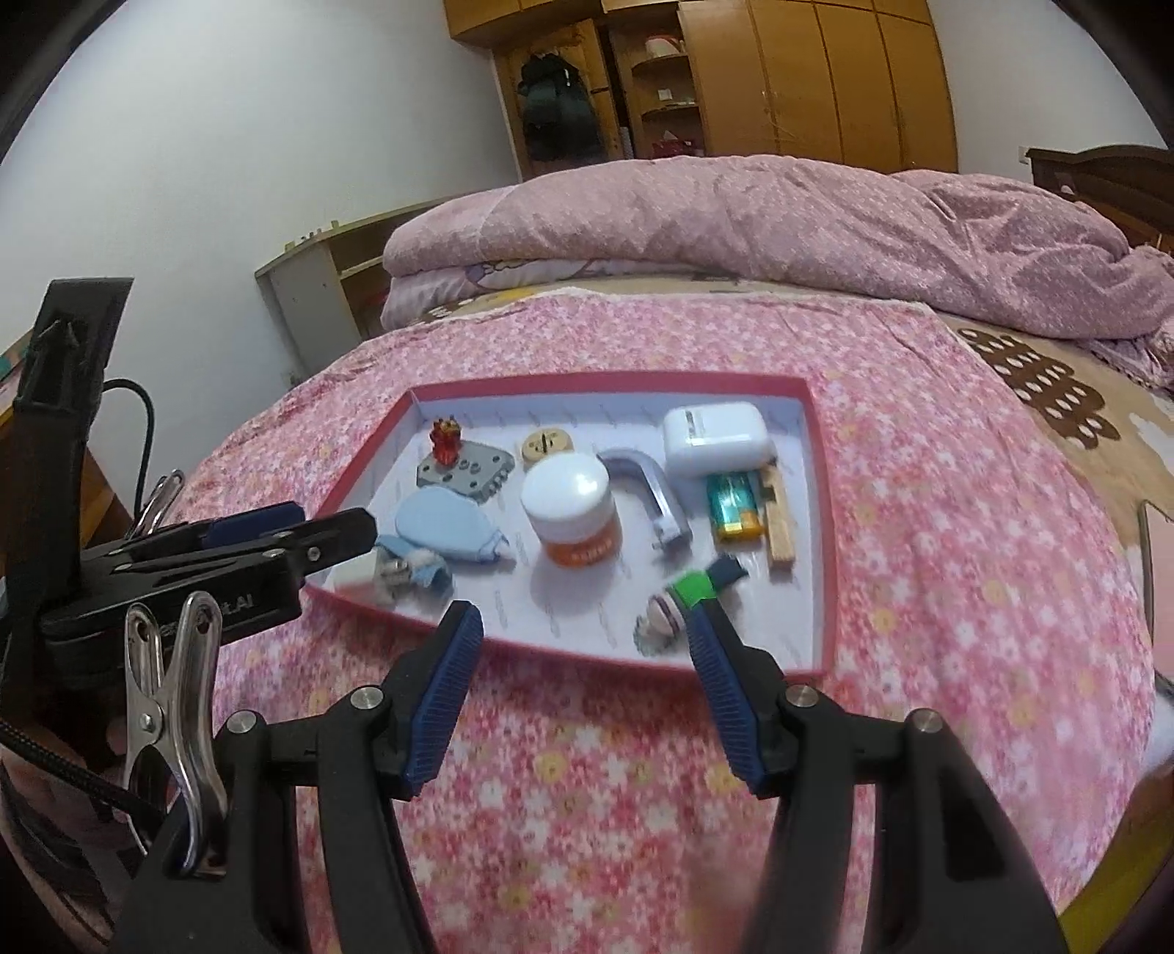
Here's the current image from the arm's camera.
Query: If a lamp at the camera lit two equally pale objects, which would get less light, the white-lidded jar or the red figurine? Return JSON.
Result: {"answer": "the red figurine"}
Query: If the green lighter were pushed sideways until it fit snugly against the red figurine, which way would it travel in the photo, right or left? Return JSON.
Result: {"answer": "left"}
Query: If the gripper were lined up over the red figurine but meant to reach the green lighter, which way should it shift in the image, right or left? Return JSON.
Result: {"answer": "right"}
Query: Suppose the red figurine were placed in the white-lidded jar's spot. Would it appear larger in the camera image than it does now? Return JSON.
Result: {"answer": "yes"}
